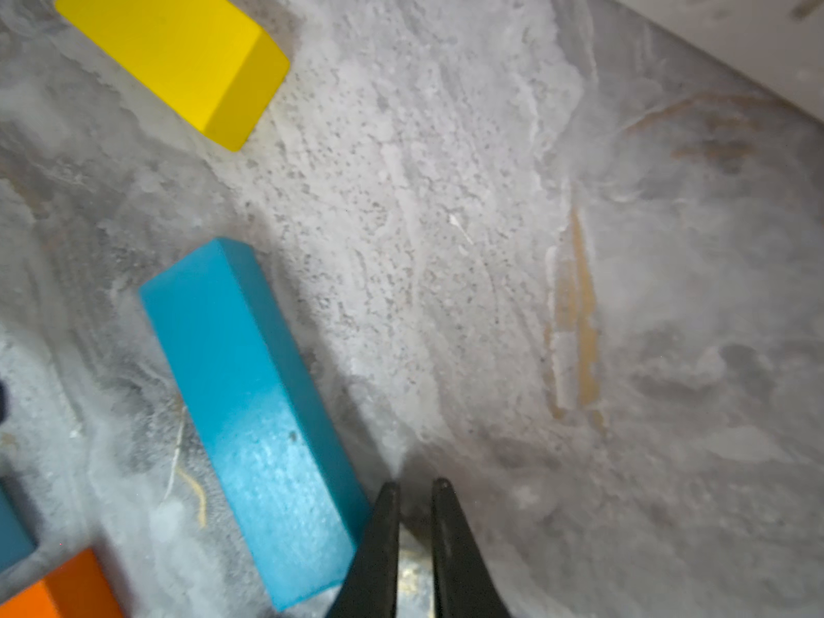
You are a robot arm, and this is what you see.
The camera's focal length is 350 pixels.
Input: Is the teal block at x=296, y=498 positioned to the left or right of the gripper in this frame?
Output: left
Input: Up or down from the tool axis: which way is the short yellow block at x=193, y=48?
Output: up
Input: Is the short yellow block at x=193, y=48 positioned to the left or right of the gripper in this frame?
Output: left
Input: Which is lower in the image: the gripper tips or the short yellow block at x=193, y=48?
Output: the gripper tips
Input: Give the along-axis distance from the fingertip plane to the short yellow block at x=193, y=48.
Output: approximately 46 mm
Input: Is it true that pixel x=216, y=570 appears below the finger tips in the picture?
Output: yes
